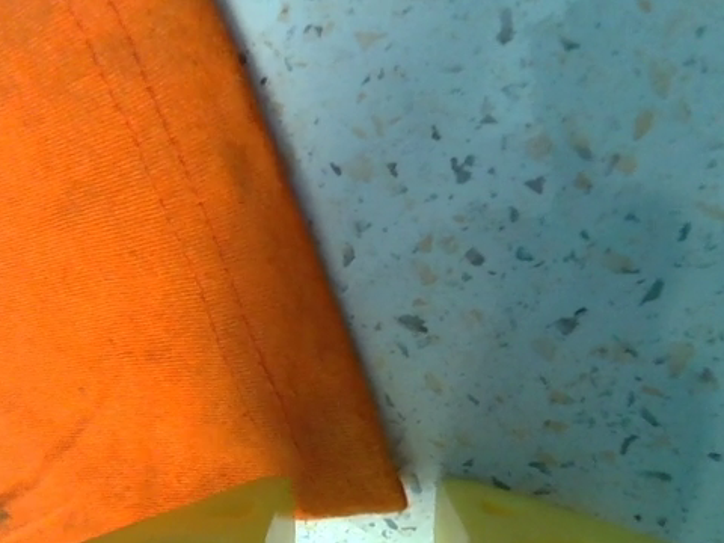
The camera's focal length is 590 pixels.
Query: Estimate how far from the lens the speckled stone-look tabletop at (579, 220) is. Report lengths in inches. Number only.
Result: 2.8
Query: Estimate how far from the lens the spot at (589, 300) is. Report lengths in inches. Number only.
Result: 2.9
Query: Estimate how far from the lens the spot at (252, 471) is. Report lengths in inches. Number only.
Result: 4.1
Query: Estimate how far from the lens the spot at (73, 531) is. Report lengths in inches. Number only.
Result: 5.1
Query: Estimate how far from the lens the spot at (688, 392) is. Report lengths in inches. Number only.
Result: 2.8
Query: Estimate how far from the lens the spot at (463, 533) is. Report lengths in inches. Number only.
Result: 2.8
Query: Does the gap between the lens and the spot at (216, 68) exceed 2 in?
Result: yes
